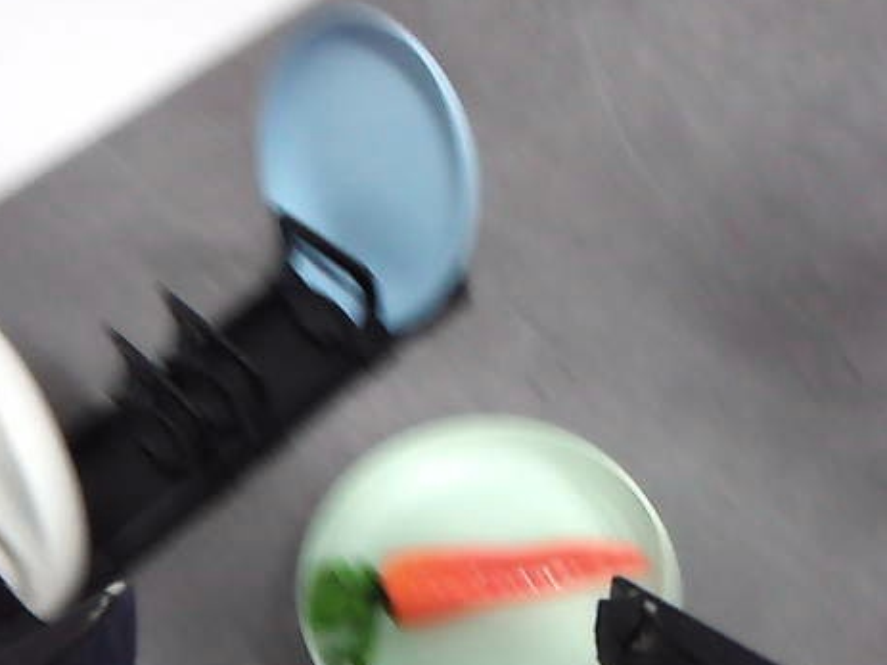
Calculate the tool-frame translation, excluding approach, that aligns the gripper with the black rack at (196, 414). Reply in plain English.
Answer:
To line the gripper up with the black rack at (196, 414) in its own frame, it should move 10.9 centimeters to the left and 10.6 centimeters down.
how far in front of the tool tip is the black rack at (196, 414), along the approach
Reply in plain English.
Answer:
Depth-wise, along the approach, the black rack at (196, 414) lies in front of the fingers by 39.7 centimeters.
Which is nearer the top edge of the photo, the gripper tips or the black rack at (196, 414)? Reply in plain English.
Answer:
The black rack at (196, 414) is closer to the top edge than the gripper tips.
